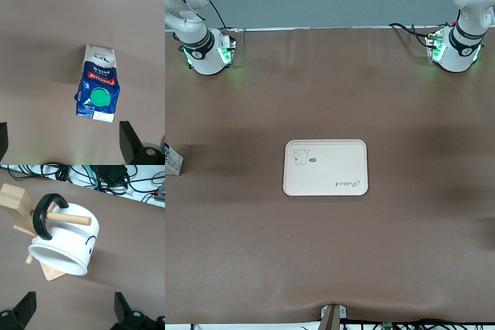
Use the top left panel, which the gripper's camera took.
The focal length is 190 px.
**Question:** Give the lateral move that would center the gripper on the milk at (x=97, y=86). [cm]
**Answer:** 5.1 centimeters right

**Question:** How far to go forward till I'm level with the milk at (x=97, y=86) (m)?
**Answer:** roughly 0.175 meters

